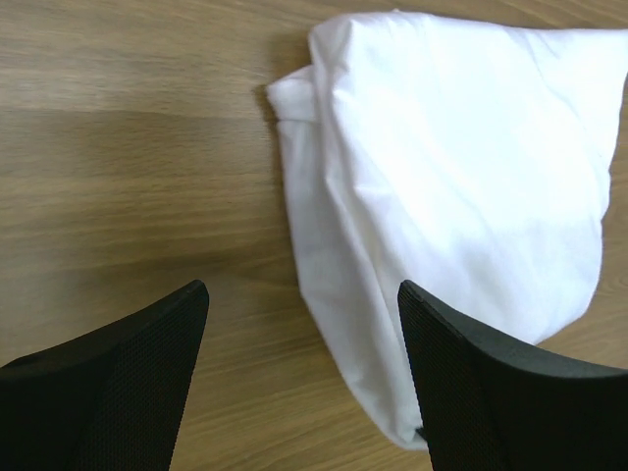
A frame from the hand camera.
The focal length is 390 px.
depth to the surface at (106, 457) (cm)	7.9
depth to the folded white cloth t-shirt @ (461, 177) (cm)	22.6
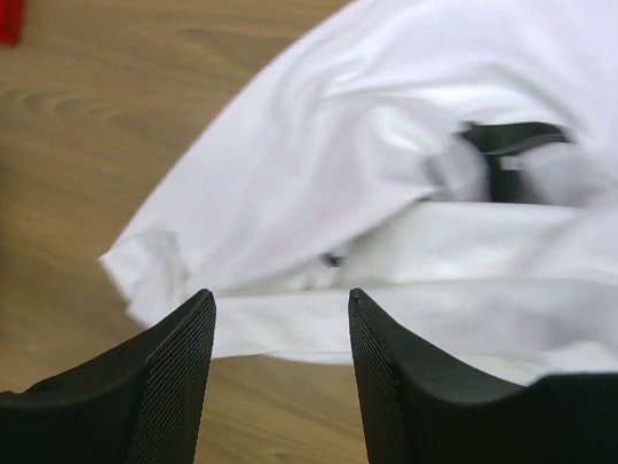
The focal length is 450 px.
depth to the white t-shirt @ (386, 135) (cm)	29.8
depth to the surface at (580, 441) (cm)	3.3
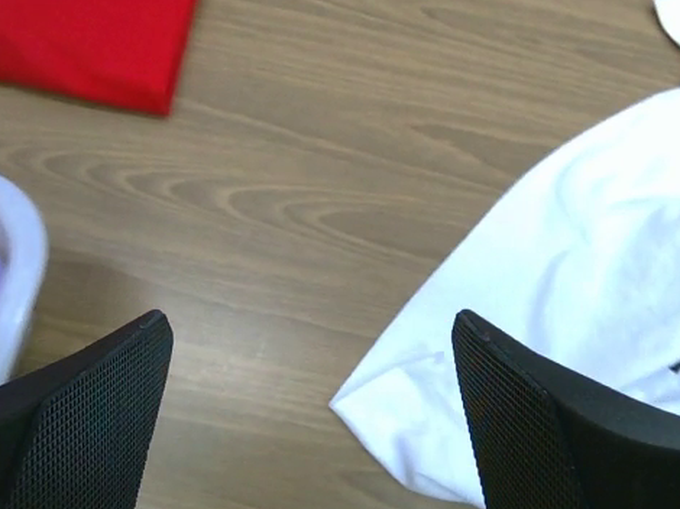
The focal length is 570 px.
depth to the surface at (34, 265) (cm)	21.8
depth to the surface at (606, 41) (cm)	41.5
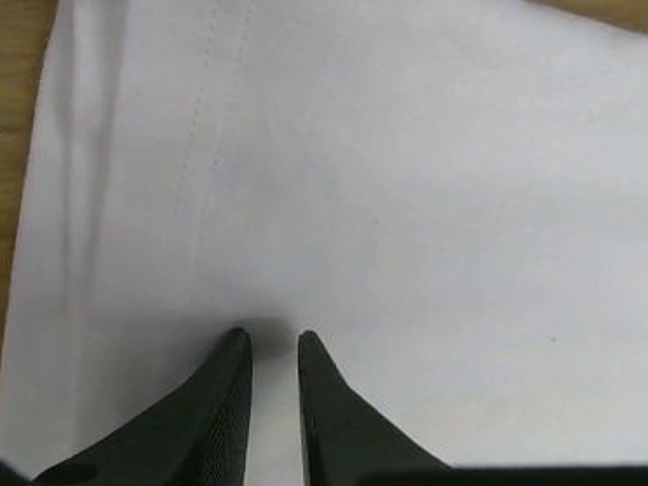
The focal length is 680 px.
depth to the white cloth @ (469, 162) (cm)	16.3
depth to the surface at (14, 352) (cm)	13.3
